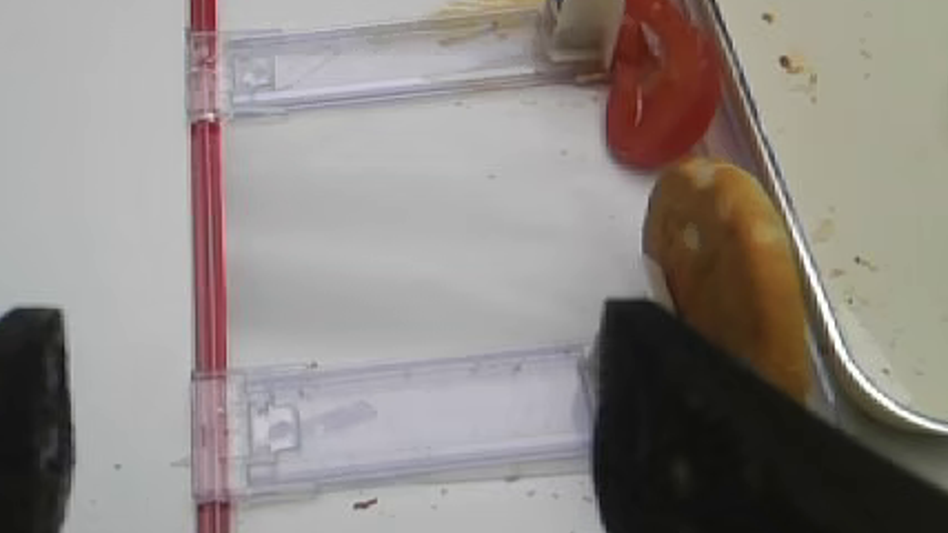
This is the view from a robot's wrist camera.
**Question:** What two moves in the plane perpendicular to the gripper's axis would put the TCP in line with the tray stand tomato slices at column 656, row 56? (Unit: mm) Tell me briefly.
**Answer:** Move 115 mm to the right and 44 mm down.

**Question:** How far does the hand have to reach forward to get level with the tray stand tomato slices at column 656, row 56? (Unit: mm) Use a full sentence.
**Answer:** Measured along the approach axis, the fingertips are short of the tray stand tomato slices at column 656, row 56 by 256 mm.

